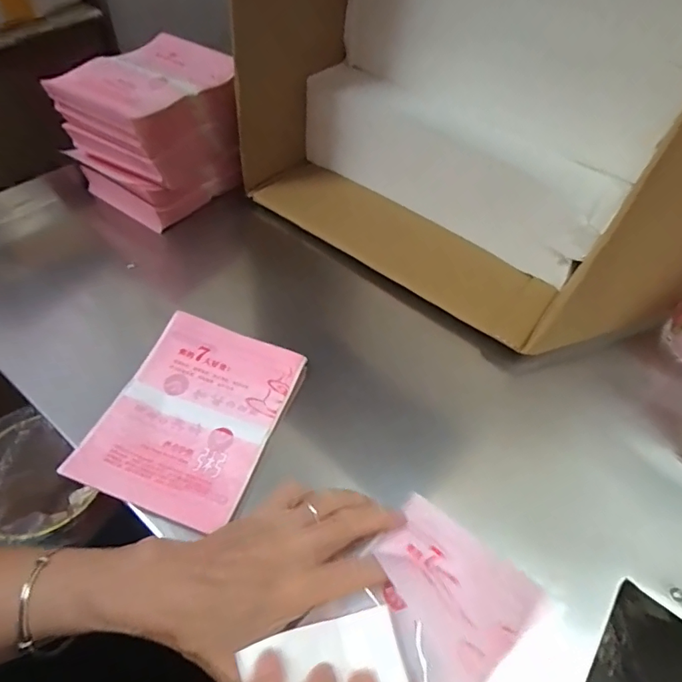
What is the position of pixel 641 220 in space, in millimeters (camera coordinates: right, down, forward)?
(199, -80, 316)

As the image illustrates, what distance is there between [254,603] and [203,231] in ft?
1.319

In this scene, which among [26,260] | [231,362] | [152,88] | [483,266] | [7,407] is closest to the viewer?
[231,362]

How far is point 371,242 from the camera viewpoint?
58.1 centimetres

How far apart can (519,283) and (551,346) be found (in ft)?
0.296

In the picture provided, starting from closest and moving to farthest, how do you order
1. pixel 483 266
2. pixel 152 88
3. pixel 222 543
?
pixel 222 543 < pixel 152 88 < pixel 483 266

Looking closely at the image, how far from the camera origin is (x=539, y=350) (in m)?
0.443

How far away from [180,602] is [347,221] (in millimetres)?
431

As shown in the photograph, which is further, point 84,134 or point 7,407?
point 7,407

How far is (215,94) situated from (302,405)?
0.456 meters

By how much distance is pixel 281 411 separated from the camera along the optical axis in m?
0.393

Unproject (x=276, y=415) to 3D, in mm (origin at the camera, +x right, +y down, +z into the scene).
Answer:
(-52, 61, 388)

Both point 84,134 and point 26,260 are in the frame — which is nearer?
point 84,134

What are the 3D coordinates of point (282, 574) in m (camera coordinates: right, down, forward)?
(-0.034, 0.137, 0.279)

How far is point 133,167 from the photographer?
48.3 cm

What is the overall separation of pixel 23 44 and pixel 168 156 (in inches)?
9.87

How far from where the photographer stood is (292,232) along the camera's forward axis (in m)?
0.519

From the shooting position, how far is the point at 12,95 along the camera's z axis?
0.613 meters

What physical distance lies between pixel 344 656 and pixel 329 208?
1.448 feet

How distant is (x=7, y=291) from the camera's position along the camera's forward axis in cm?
75.7

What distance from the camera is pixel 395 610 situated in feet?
1.038

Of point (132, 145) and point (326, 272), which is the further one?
point (326, 272)

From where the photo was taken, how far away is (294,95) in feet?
1.787
